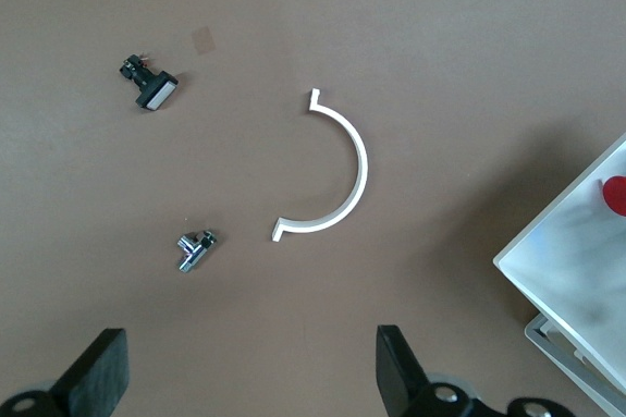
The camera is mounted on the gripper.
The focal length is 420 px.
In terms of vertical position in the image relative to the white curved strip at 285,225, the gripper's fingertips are further down.
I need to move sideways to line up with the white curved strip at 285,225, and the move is 1.6 cm right.
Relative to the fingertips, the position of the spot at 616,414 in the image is lower.
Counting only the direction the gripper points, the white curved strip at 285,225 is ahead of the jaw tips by 35.9 cm.
